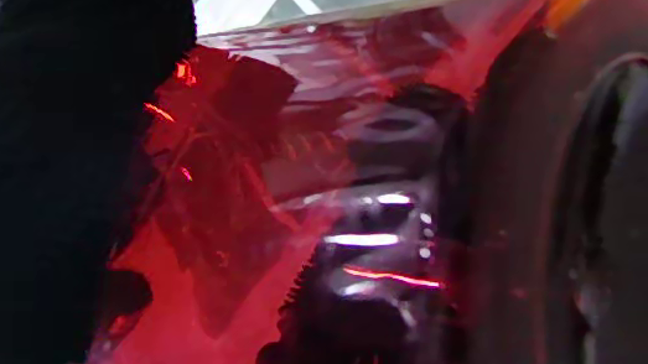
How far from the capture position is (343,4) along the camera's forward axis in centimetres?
68.0

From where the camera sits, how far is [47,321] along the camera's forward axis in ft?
0.209

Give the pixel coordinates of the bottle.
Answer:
(402, 230)

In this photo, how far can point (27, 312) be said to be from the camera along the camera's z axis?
0.062 m

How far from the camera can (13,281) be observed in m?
0.061

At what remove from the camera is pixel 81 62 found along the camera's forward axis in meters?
0.069

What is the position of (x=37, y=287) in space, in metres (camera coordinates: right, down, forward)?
(-0.025, 0.009, 0.062)

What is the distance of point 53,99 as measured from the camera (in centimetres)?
6.6

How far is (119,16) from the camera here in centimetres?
7.5

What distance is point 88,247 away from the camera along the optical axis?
0.067 m
